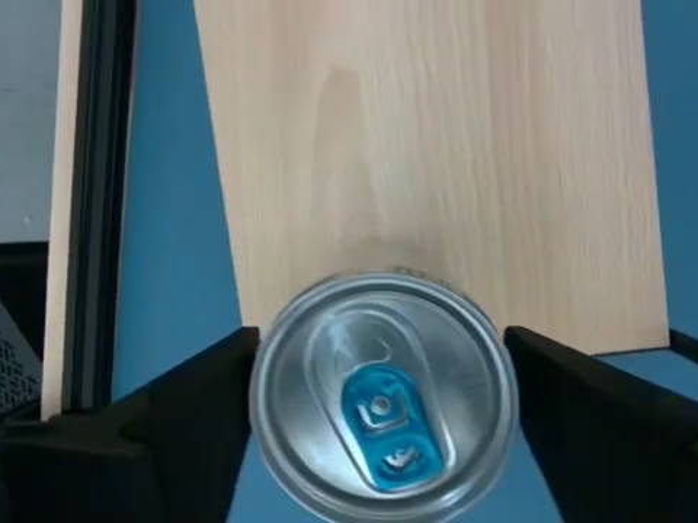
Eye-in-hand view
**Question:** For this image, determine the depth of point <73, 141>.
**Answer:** Roughly 26.2 centimeters.

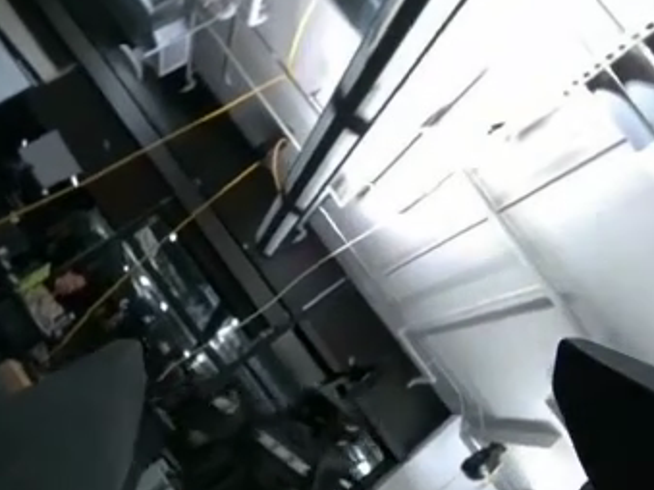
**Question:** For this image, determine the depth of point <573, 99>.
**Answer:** Roughly 231.4 centimeters.

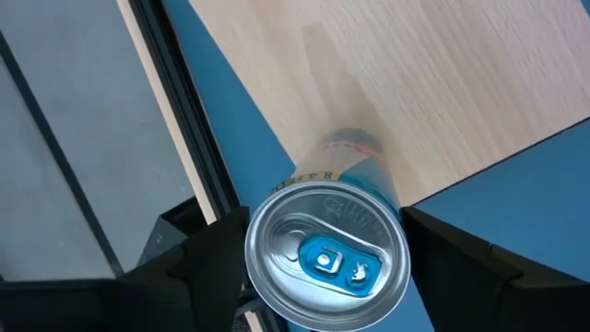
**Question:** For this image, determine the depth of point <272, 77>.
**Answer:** Roughly 22.1 centimeters.

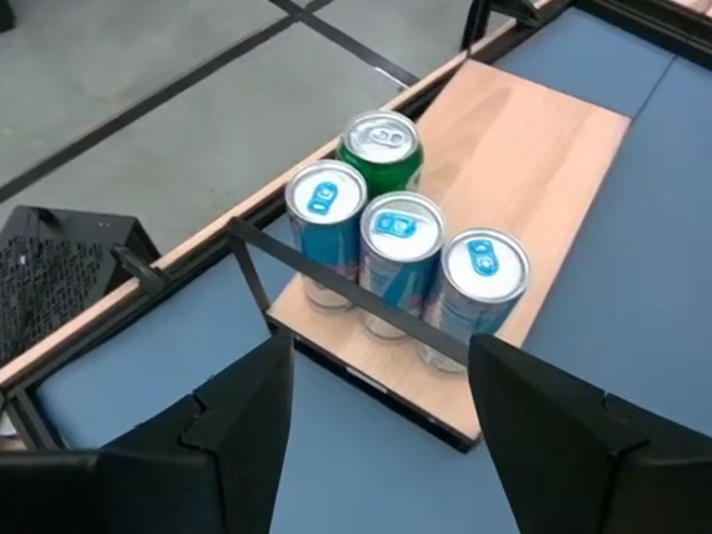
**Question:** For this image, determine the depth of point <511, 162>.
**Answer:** Roughly 50.1 centimeters.

